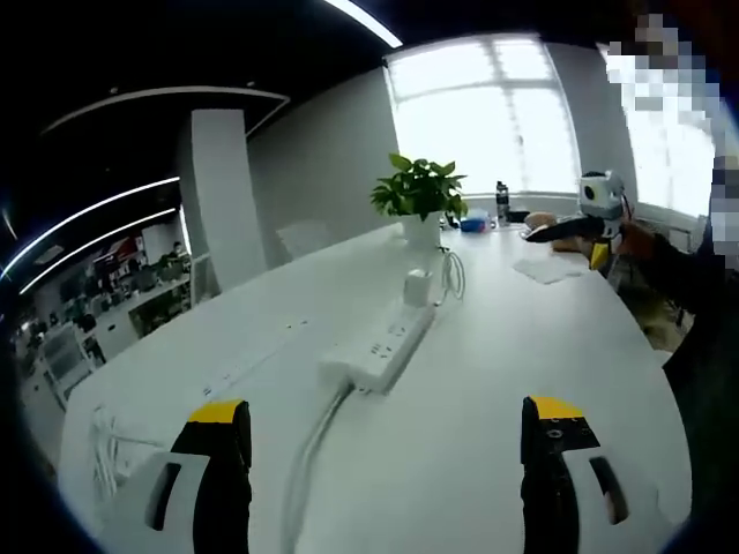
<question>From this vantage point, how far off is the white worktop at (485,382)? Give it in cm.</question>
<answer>23.3 cm.</answer>
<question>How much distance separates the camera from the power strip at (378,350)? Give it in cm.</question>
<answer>28.2 cm.</answer>
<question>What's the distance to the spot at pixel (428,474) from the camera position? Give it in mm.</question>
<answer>149 mm.</answer>
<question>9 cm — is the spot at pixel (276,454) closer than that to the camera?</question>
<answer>Nope.</answer>
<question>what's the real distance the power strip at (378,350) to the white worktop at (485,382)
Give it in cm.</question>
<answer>12.9 cm.</answer>
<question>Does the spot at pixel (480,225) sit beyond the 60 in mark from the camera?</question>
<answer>Nope.</answer>
